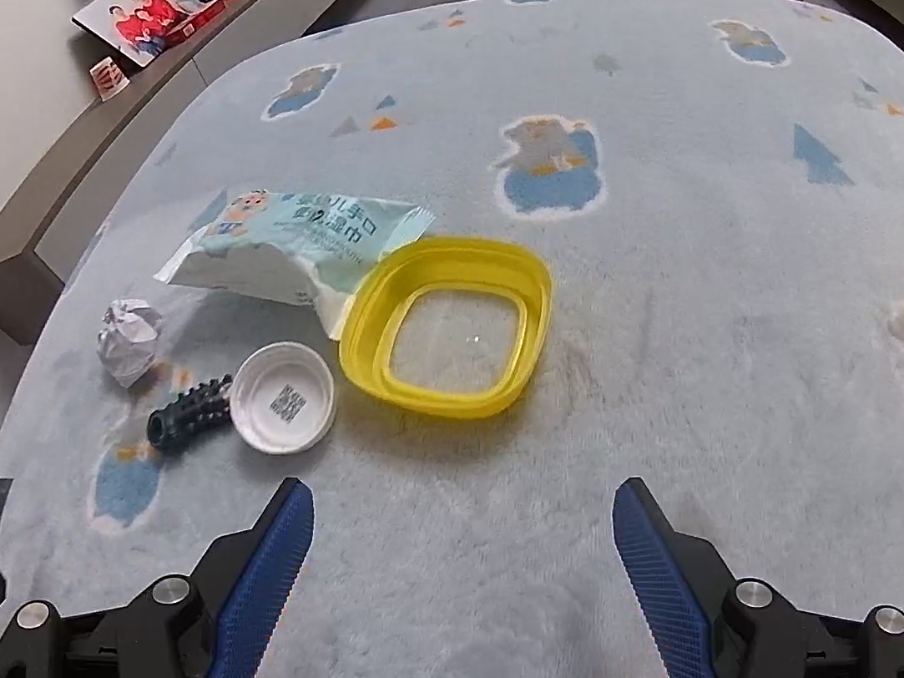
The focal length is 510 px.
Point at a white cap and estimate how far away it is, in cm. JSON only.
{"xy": [281, 399], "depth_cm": 18.6}
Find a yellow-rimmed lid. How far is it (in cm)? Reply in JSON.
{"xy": [443, 264], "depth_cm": 20.2}
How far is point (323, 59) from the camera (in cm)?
38.3
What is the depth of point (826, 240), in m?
0.181
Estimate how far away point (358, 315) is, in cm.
18.8
